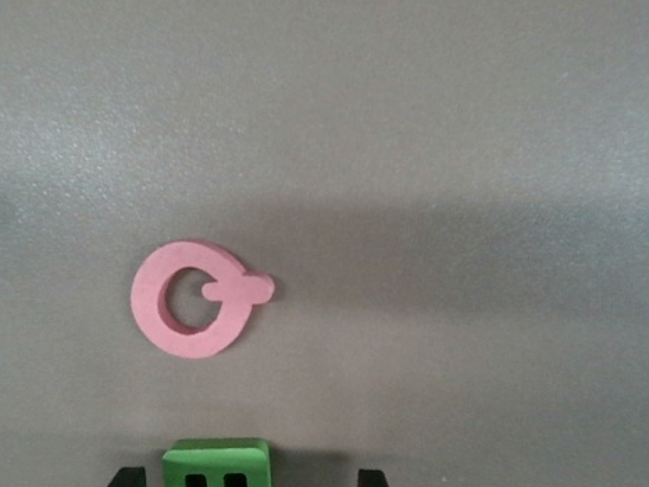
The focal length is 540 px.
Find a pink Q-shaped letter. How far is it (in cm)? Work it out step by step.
Location: (238, 288)
Edges: (153, 343), (230, 253)
Span in the image = sqrt((230 - 153)**2 + (343 - 253)**2) = 118 px
Real span ~ 3.3 cm
Distance from the camera = focal length * real span / span in the image = 540 * 3.3 / 118 = 15.1 cm
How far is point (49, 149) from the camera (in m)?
0.15
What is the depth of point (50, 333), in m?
0.16
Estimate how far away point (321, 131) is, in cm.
14.6
